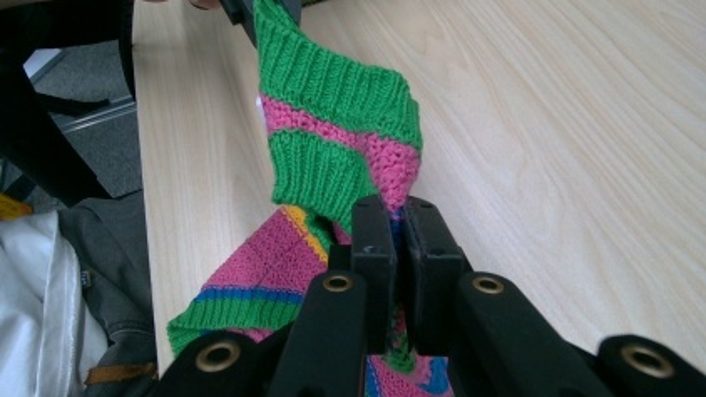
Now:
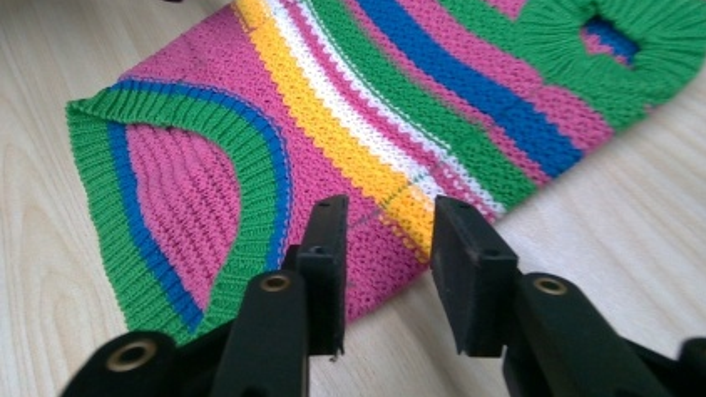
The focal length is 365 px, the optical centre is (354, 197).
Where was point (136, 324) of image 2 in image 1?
hidden
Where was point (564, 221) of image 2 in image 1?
hidden
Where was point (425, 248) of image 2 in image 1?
hidden
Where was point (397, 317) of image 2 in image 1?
hidden
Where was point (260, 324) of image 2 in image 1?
on the gripper
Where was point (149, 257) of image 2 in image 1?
hidden
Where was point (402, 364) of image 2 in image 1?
out of view
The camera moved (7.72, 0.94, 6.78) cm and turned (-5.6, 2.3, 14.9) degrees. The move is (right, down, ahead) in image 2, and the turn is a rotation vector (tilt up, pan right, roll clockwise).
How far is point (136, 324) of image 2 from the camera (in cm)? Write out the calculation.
Same point in image 1: hidden, so can't triangulate
Depth by eye ≈ 12.5 cm
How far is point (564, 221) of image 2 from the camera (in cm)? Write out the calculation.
Same point in image 1: hidden, so can't triangulate
Depth by eye ≈ 12.4 cm
